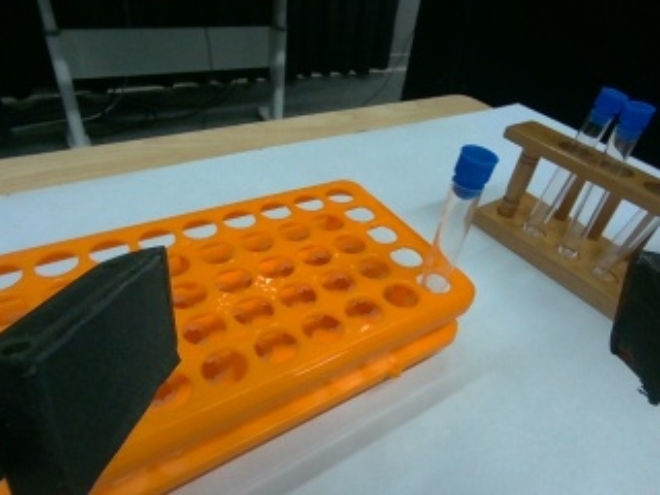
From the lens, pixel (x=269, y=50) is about 1.73m away.
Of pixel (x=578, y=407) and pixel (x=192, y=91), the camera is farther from pixel (x=192, y=91).
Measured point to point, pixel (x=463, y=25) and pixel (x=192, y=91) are 1.29m apart.
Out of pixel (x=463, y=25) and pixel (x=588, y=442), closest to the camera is pixel (x=588, y=442).
